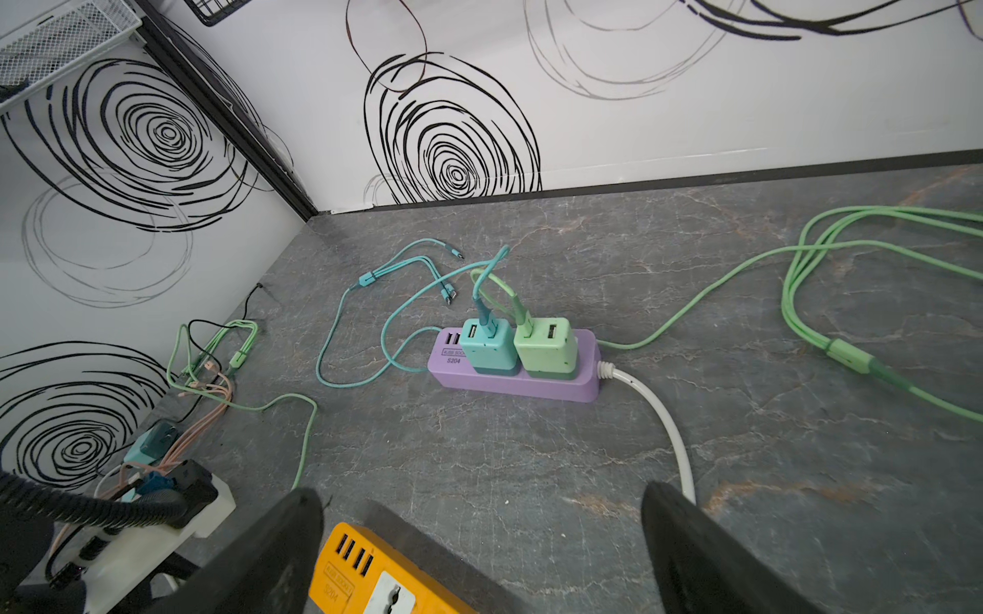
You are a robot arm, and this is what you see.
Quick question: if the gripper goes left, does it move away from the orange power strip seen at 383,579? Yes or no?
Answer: No
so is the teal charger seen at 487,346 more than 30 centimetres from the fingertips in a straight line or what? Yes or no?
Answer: No
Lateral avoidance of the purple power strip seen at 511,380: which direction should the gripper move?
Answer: Left
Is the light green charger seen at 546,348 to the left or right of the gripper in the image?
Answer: Right
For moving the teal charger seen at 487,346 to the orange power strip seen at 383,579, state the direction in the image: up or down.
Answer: Down
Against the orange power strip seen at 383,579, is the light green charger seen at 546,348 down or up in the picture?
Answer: Up
